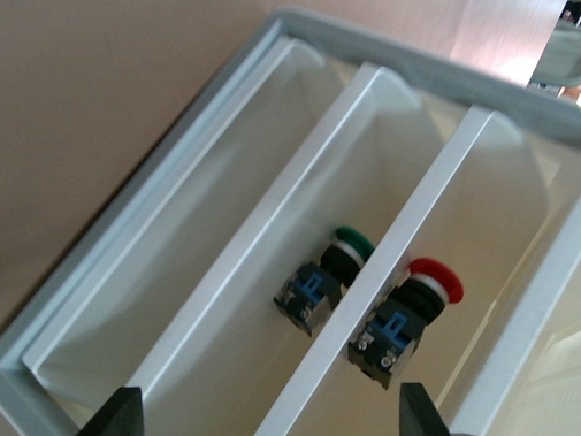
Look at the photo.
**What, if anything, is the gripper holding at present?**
Nothing.

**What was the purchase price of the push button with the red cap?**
Cannot be determined from the photo.

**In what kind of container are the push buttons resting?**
They are resting in a pale tray divided into several long compartments.

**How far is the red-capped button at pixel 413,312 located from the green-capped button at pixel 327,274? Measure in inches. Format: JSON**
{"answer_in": 3.1}

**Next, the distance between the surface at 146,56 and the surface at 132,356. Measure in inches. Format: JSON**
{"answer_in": 7.3}

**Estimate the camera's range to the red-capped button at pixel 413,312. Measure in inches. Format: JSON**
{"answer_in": 10.3}

